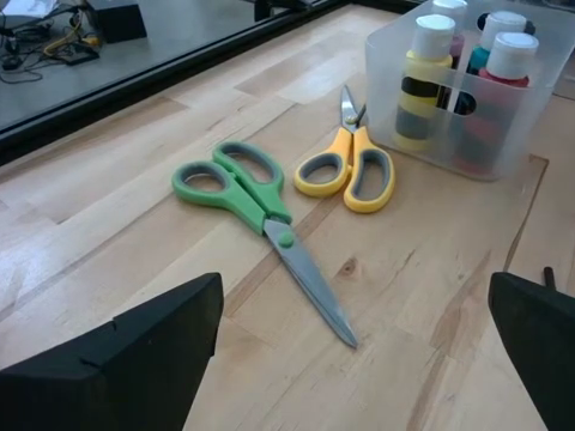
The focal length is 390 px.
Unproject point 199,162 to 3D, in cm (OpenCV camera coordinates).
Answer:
(-6.8, -4.2, 31.0)

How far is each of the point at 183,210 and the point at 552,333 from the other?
250 millimetres

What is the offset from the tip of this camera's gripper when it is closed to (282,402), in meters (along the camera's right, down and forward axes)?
(-0.023, 0.070, 0.079)

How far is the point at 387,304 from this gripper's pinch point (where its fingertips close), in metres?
0.126

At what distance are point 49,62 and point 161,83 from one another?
2951 mm

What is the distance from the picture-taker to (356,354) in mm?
202

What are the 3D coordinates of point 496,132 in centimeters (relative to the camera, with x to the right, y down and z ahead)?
(15.2, -6.1, 26.9)

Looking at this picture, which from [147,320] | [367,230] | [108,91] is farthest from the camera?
[108,91]

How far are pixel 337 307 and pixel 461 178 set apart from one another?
0.163m

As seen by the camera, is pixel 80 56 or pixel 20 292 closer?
pixel 20 292

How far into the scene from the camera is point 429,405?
181mm

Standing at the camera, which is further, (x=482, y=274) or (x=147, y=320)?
(x=482, y=274)

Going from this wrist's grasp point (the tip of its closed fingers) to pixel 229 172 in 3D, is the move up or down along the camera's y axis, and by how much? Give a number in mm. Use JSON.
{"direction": "up", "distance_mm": 52}

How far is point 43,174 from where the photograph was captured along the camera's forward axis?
325 millimetres

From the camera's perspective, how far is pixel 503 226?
0.263m

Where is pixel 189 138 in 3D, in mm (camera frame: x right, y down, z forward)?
(-86, -69, 357)

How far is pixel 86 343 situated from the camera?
6.9cm

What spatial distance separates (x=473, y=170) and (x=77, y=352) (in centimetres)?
30.2

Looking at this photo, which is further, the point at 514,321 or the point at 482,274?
the point at 482,274

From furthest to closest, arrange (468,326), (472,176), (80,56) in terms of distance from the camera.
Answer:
(80,56) → (472,176) → (468,326)

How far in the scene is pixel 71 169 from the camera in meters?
0.329

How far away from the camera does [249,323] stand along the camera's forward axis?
8.64 inches

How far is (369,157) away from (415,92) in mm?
61

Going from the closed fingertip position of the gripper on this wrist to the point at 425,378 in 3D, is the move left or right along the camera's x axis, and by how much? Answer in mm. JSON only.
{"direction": "right", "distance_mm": 50}

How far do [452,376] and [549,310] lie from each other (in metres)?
0.131

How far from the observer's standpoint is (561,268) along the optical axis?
9.23 inches

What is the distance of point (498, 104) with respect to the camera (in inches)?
9.94
